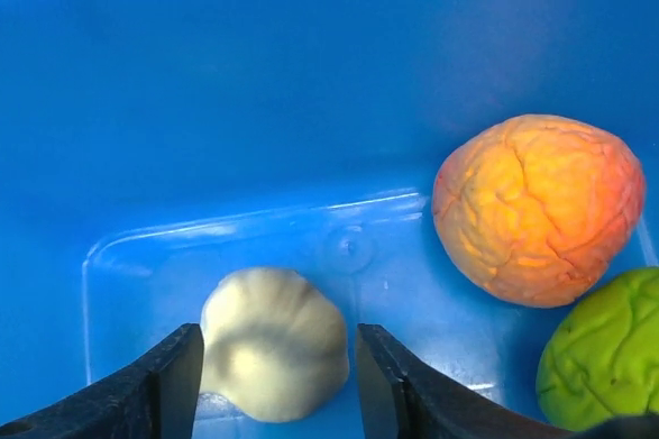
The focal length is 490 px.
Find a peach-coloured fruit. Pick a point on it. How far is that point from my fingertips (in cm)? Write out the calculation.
Where the fingertips would meet: pixel (279, 333), depth: about 14.9 cm
Peach-coloured fruit: pixel (538, 201), depth: about 14.2 cm
Forward = object depth - fingertip depth = 14.2 - 14.9 = -0.7 cm
Right of the fingertips: about 7.6 cm
Down from the fingertips: about -3.9 cm
Total distance = sqrt(forward^2 + right^2 + down^2) = sqrt((-0.7)^2 + 7.6^2 + (-3.9)^2) = 8.6 cm
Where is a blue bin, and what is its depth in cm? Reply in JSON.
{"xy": [89, 152], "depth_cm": 16.2}
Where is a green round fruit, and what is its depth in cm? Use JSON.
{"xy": [657, 348], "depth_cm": 13.3}
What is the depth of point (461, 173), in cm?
16.3
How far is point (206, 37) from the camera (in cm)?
12.0
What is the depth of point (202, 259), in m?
0.211
